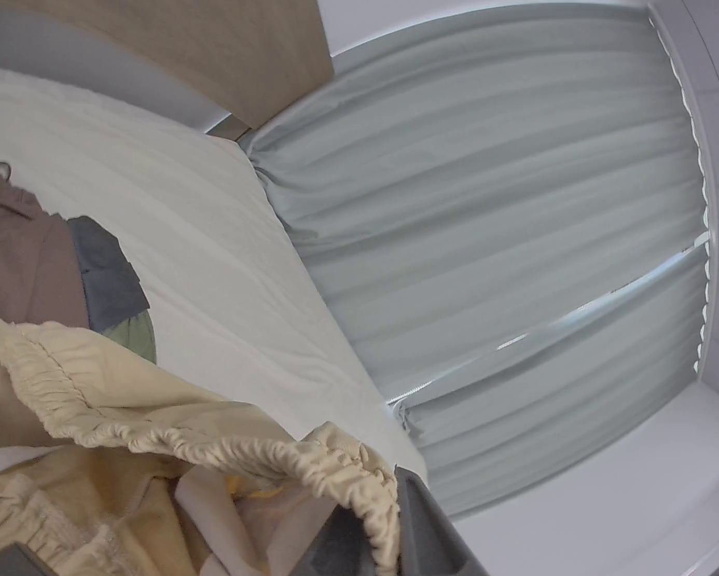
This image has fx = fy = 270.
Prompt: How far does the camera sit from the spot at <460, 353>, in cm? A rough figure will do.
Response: Looks like 125 centimeters.

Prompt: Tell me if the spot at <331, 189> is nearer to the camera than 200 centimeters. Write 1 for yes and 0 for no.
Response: 1

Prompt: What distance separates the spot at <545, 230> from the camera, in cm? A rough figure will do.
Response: The depth is 108 centimeters.

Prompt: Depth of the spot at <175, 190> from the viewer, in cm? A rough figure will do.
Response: It's 51 centimeters away.

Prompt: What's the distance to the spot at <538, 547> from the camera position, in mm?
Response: Roughly 1059 millimeters.

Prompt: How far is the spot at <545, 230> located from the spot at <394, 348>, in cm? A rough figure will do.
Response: Roughly 92 centimeters in a straight line.

